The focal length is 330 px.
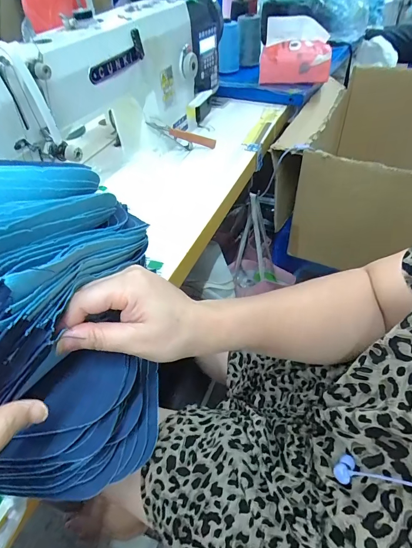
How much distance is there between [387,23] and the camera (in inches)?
57.67

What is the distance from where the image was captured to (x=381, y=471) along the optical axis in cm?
25.2

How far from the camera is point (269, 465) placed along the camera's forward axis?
34.5 cm

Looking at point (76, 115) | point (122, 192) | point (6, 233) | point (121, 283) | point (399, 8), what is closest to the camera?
point (6, 233)

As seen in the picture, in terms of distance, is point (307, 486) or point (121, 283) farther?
point (307, 486)

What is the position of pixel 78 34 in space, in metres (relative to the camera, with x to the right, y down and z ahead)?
(-0.185, -0.347, 0.479)

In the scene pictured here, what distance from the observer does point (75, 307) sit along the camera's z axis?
0.734 ft

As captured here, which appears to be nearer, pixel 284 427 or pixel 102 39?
pixel 284 427

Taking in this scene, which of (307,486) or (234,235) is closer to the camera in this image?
(307,486)

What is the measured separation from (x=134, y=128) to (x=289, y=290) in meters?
0.481

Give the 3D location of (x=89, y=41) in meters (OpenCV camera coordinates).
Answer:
(-0.160, -0.317, 0.451)

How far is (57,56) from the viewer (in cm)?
38.4

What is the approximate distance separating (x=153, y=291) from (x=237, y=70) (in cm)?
99.6

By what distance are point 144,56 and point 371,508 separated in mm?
639

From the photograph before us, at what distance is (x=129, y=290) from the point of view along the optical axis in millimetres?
224

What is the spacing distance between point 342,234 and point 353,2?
0.886 meters

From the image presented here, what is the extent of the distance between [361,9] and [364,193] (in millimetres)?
948

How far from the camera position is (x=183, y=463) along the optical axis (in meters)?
0.414

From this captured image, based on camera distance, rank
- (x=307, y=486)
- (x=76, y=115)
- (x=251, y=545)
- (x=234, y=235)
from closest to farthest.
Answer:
(x=307, y=486)
(x=251, y=545)
(x=76, y=115)
(x=234, y=235)

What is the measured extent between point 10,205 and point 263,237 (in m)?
0.714

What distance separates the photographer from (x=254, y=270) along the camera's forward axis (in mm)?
940

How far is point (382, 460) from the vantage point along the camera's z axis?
256 mm

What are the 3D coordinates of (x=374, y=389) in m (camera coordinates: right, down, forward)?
(0.137, 0.094, 0.270)
